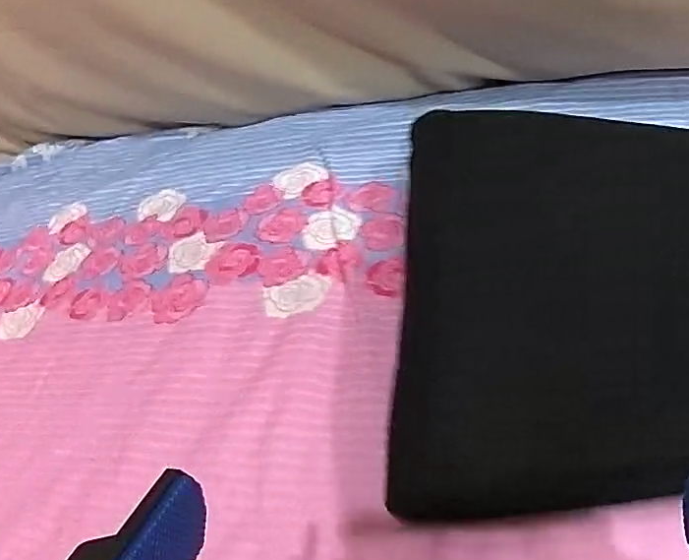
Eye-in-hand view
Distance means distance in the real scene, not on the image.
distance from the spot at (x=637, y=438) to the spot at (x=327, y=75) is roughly 33 centimeters
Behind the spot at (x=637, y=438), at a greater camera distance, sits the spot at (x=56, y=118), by 31 centimeters.
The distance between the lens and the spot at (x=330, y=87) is 43 centimeters.
